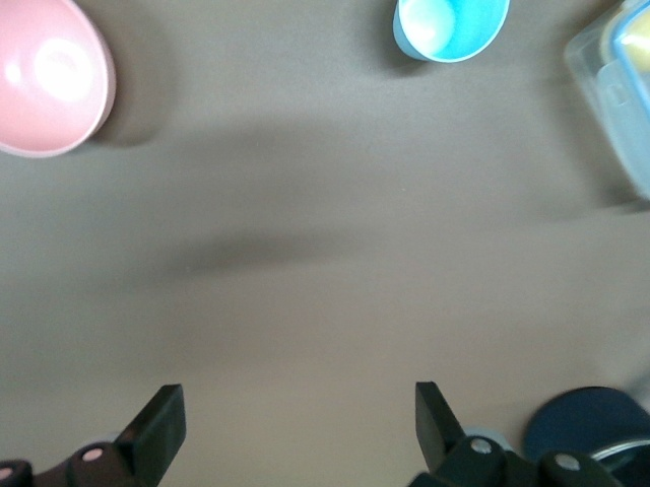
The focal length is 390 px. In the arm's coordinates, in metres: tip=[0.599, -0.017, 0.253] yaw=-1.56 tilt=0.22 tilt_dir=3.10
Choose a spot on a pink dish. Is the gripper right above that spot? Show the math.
Pink dish: at (57, 75)
Spot straight below the gripper: (317, 222)
Gap right in the picture ≈ -0.229 m
Gap up in the picture ≈ 0.142 m
Picture right, in the arm's axes = (cos(yaw), sin(yaw)) = (cos(-1.56), sin(-1.56)) = (0.011, -1.000)
Picture up, in the arm's axes = (-sin(yaw), cos(yaw)) = (1.000, 0.011)
Move = gap right × picture right + gap up × picture up = -0.229 × (0.011, -1.000) + 0.142 × (1.000, 0.011) = (0.139, 0.231) m
Goal = tip + move = (0.599, -0.017) + (0.139, 0.231) = (0.738, 0.214) m
Length of the move = √(0.139² + 0.231²) = 0.270 m
Lined up (within 0.02 m)? 0.270 ≥ 0.02, so no
